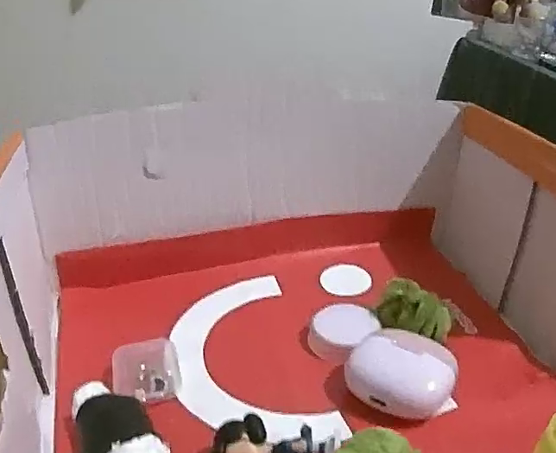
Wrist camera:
How far does the point at (275, 245) sit from the point at (351, 304), in inches? Roughly is fine. Return JSON.
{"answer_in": 3}
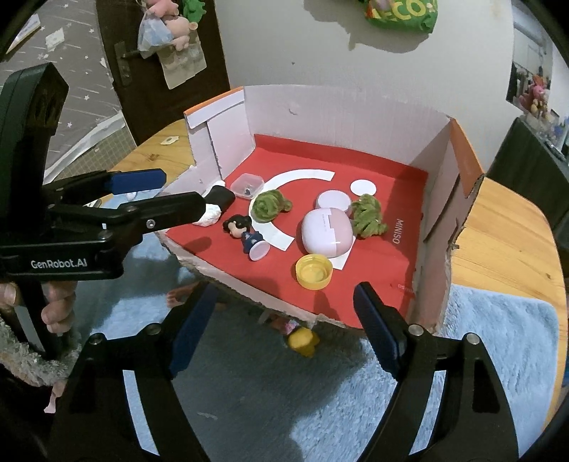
How far does the point at (253, 138) sit from the point at (350, 309), in inches? Roughly is fine. Return JSON.
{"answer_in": 11}
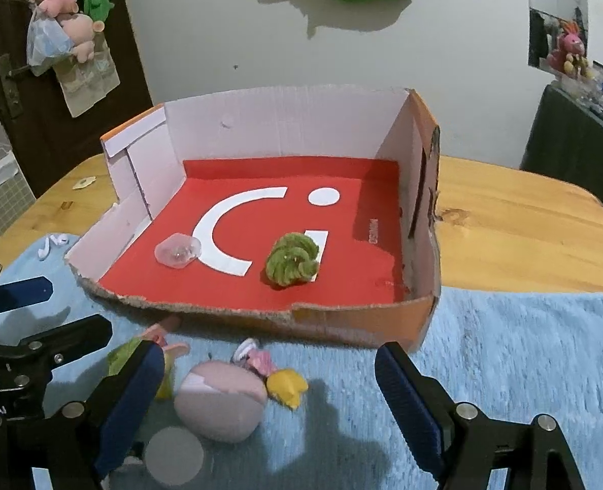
How far does the point at (306, 419) sit from the point at (525, 195), in inches? Roughly is fine. Return JSON.
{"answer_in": 14}
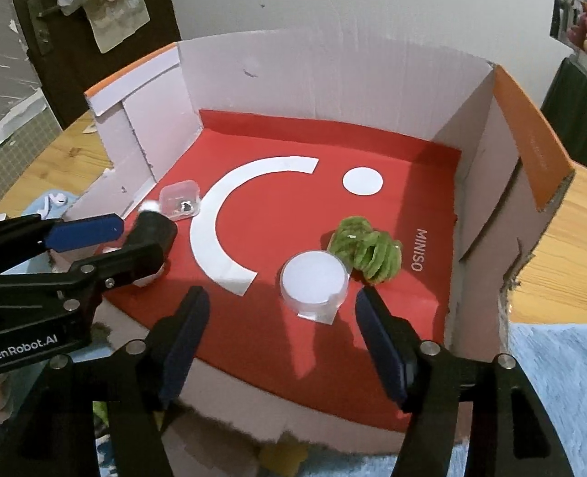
How far does the point at (308, 374) sit from the point at (225, 365), in inches? Roughly is fine. Return JSON.
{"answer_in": 2}
